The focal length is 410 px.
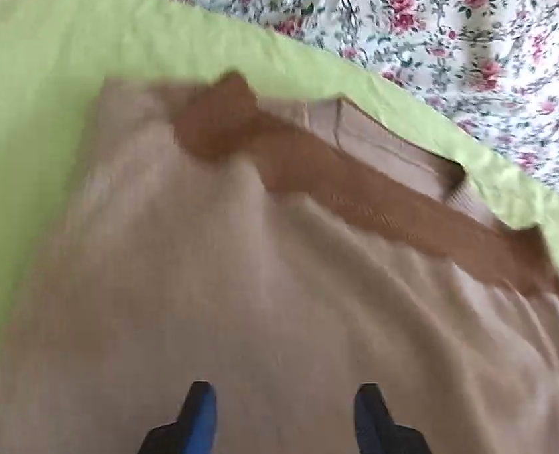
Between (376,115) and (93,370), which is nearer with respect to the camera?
(93,370)

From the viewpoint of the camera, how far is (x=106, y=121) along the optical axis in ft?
0.739

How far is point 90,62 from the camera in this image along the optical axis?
0.274 metres

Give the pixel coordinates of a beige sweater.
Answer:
(265, 306)

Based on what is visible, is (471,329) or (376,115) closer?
(471,329)

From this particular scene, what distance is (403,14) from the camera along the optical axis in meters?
0.429

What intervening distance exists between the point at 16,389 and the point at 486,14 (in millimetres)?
560

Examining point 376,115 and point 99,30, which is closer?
point 99,30

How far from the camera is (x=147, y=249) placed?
0.579ft

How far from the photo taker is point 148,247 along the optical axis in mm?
177

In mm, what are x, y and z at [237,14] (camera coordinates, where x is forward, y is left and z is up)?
(433, 48, 249)

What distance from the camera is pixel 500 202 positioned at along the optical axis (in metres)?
0.451

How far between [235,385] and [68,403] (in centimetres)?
6.5

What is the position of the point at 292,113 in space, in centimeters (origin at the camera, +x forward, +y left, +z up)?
(31.4, -1.0, 8.8)

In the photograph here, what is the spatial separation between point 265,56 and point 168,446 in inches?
14.61

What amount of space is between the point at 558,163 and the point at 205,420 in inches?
28.48

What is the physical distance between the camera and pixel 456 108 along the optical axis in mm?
520

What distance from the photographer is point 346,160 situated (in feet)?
1.003
